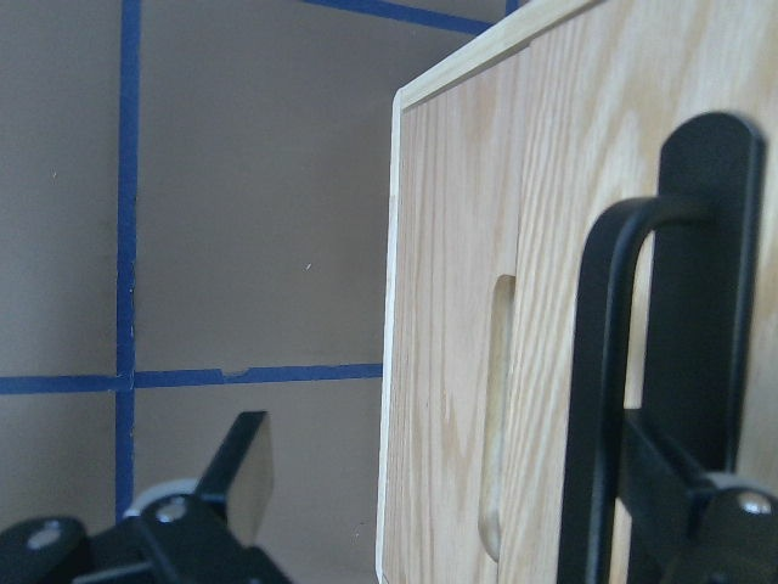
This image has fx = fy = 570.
**Question:** If I wanted my jaws lined up with the oval cutout seen at (495, 413), how far would I slide sideways? A rough figure will do.
**Answer:** right: 1 inch

**Question:** gripper to the handle seen at (602, 403): go left or go right?
**Answer:** right

**Question:** how about the handle seen at (602, 403), up or down from the gripper axis in the gripper cam?
**Answer:** up

**Question:** What's the distance to the handle seen at (602, 403) from the camera position? A rough figure will do.
**Answer:** 5 inches

